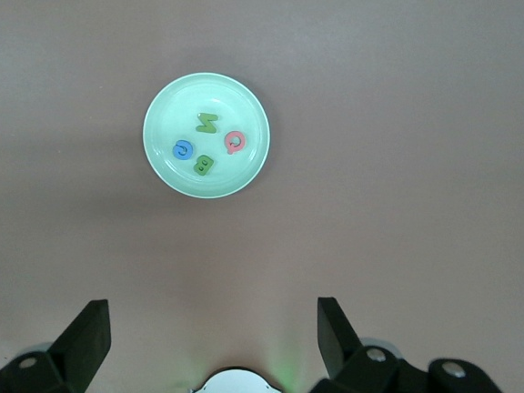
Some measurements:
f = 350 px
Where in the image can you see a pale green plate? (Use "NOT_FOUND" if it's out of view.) (162, 152)
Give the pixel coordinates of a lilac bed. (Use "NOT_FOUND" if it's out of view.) NOT_FOUND
